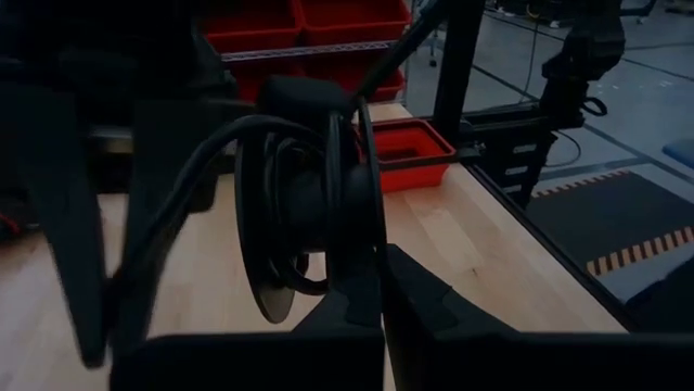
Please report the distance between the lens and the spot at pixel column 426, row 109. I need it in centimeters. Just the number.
253.1
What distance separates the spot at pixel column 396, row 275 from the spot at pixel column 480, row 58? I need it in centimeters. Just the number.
400.3
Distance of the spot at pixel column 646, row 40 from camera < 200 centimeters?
no
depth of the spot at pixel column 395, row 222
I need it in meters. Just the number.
0.427
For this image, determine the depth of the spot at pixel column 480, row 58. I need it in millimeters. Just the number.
3566
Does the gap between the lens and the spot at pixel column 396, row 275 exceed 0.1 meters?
no
